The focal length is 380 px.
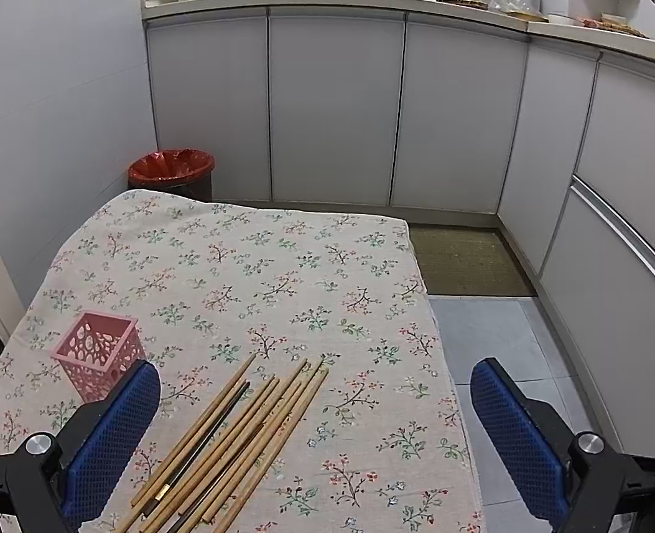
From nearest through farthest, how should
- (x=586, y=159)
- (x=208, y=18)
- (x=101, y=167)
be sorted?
(x=586, y=159), (x=101, y=167), (x=208, y=18)

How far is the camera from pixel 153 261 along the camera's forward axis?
0.61 metres

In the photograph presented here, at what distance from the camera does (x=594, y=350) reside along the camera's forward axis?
69.7 centimetres

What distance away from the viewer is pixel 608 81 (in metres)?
0.60

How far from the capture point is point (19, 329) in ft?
1.42

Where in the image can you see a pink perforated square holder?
(100, 352)

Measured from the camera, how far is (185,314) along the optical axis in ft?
1.69

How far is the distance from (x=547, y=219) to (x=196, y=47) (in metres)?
1.15

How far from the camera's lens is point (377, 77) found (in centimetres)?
104.7

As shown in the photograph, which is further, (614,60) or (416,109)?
(416,109)

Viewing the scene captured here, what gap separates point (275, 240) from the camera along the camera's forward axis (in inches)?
26.28

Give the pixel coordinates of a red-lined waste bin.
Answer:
(171, 172)

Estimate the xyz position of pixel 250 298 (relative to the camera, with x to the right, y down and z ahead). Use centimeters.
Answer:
(-11.2, 4.7, 55.0)

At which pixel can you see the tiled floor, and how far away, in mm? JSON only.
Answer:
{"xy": [492, 343], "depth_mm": 912}

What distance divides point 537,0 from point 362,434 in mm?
1706

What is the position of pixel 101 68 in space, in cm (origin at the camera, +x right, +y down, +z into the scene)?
(-59.4, -51.9, 78.5)

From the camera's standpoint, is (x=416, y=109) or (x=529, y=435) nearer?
(x=529, y=435)

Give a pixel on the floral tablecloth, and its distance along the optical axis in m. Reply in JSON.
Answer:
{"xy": [255, 274], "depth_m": 0.593}

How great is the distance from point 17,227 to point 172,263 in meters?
0.37

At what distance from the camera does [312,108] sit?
3.643 ft

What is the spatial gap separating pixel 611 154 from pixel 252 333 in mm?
799
